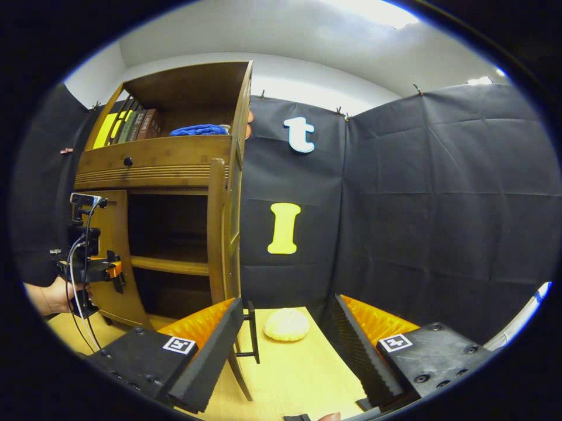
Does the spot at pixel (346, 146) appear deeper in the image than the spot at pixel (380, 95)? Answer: nope
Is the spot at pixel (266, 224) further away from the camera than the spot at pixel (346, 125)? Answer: nope
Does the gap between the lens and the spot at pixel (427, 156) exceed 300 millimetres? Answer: yep
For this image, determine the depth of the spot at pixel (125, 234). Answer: Estimated at 360 millimetres.
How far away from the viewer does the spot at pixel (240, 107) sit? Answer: About 447 millimetres from the camera.
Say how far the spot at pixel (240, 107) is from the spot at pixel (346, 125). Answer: About 989 millimetres, straight-line.
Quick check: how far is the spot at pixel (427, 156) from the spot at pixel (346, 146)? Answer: I get 600 millimetres.
